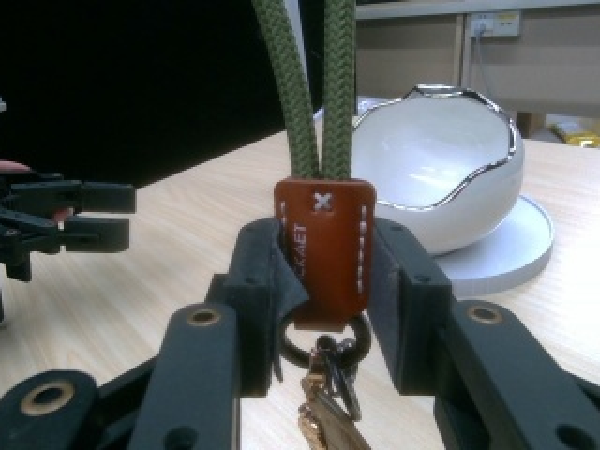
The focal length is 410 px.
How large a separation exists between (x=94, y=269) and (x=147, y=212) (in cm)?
10.3

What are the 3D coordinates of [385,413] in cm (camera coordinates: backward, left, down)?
(-21.2, -4.4, 9.8)

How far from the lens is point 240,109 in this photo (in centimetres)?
95.9

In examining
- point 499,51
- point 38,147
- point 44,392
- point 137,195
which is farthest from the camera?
point 499,51

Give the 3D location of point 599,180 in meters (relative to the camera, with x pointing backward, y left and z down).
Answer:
(-0.398, -0.285, -0.042)

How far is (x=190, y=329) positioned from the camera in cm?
6.5

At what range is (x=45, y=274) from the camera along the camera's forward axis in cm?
36.3

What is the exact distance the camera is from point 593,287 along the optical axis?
0.272 meters

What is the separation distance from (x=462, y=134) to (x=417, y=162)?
0.041m

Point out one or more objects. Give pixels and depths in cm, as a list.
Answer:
- brass clip [327,375]: 9.0 cm

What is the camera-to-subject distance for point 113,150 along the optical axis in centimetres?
80.5

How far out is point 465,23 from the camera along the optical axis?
1.462 m

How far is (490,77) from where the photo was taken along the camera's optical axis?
1.510 metres

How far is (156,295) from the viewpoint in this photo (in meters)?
0.320

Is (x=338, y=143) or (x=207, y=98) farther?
(x=207, y=98)

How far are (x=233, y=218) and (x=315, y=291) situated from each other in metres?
0.338

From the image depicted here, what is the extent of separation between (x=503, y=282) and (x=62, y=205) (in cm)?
33.1

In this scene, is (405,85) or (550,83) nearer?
(550,83)
